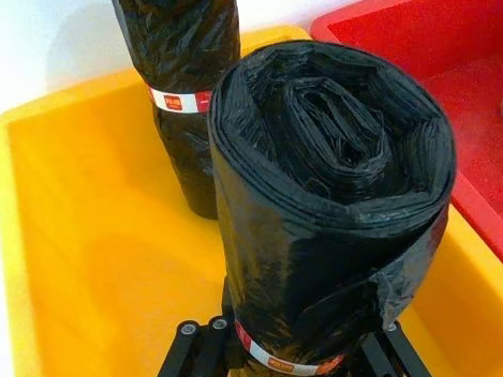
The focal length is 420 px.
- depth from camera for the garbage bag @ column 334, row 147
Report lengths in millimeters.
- approx. 85 millimeters
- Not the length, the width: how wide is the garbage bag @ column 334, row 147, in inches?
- approx. 1.8 inches
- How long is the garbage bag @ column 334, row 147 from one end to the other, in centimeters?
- approx. 7.3 centimeters
